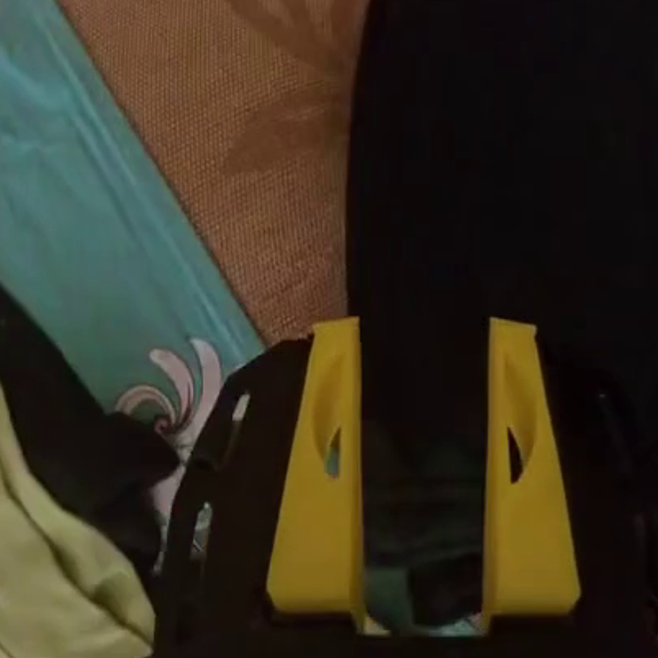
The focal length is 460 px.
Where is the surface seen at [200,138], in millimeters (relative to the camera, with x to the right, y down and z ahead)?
(-62, -86, 203)

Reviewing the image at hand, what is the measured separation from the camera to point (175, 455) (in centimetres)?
21.0

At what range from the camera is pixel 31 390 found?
7.71 inches

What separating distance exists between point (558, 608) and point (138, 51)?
258 mm

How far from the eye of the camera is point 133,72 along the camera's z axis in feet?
0.646

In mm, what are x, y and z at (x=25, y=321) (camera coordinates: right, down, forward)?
(-149, -4, 204)

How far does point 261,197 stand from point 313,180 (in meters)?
0.025

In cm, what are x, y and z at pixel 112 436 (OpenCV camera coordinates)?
(-9.8, 4.6, 19.6)

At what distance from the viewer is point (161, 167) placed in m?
0.203

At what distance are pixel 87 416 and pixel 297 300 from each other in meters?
0.111

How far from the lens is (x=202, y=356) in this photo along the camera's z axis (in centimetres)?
21.4

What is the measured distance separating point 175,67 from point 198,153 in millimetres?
45

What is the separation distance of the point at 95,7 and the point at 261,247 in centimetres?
15.6

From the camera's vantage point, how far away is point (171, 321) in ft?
0.691

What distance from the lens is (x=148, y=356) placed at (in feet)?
0.694

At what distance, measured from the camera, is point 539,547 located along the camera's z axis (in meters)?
0.064

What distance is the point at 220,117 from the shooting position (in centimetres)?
20.3

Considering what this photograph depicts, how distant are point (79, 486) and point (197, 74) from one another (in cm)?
19.3
